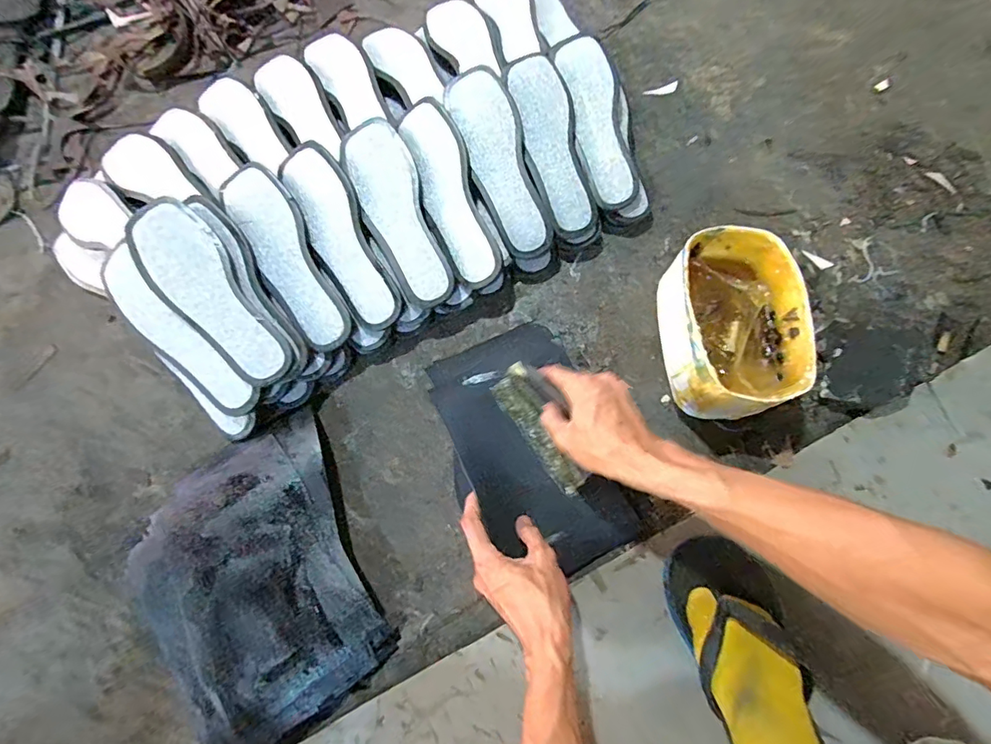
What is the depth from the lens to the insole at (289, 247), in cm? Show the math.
Edges: (239, 172), (340, 346)
True span across the line of sight ≈ 24.2 cm
Span in pixels = √((340 − 239)² + (346 − 172)²) = 201 px
Focal length ≈ 480 px
Depth = focal length × true span ÷ span in pixels = 480 × 24.2 ÷ 201 = 57.8 cm
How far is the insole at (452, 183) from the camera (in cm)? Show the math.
Edges: (418, 103), (484, 287)
True span across the line of sight ≈ 24.2 cm
Span in pixels = √((484 − 418)² + (287 − 103)²) = 195 px
Depth = focal length × true span ÷ span in pixels = 480 × 24.2 ÷ 195 = 59.6 cm
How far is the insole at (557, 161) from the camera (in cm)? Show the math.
Edges: (527, 57), (576, 246)
True span across the line of sight ≈ 25.2 cm
Span in pixels = √((576 − 527)² + (246 − 57)²) = 195 px
Depth = focal length × true span ÷ span in pixels = 480 × 25.2 ÷ 195 = 62.0 cm
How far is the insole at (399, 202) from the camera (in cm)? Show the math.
Edges: (362, 124), (434, 307)
True span across the line of sight ≈ 24.2 cm
Span in pixels = √((434 − 362)² + (307 − 124)²) = 197 px
Depth = focal length × true span ÷ span in pixels = 480 × 24.2 ÷ 197 = 59.0 cm
